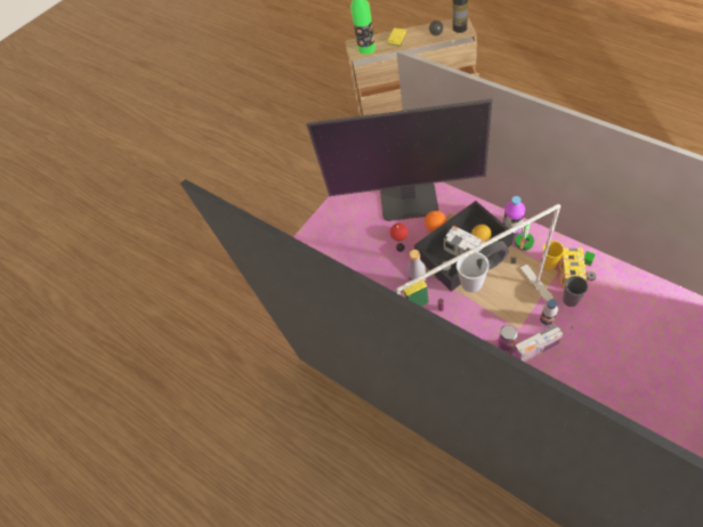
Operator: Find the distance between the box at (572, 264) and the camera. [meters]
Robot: 1.72 m
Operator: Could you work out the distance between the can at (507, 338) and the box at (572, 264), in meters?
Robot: 0.39 m
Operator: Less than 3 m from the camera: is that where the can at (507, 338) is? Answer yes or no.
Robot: yes
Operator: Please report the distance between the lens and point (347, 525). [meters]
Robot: 2.20 m
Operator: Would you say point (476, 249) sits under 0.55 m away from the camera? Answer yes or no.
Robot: no
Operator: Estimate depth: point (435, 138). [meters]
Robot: 1.77 m
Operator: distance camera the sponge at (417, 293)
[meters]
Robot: 1.35 m
